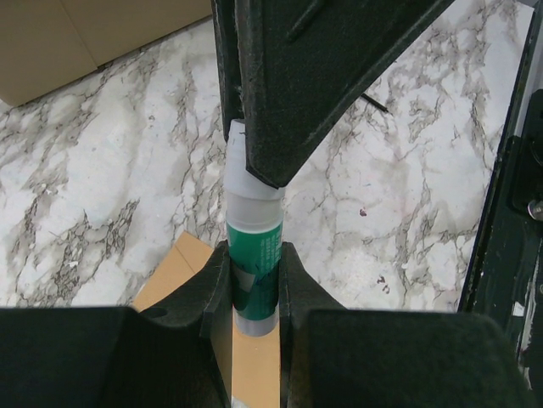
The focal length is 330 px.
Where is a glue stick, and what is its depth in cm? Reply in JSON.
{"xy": [253, 203], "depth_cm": 10.1}
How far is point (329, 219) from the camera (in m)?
0.389
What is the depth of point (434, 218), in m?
0.405
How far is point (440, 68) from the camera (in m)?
0.476
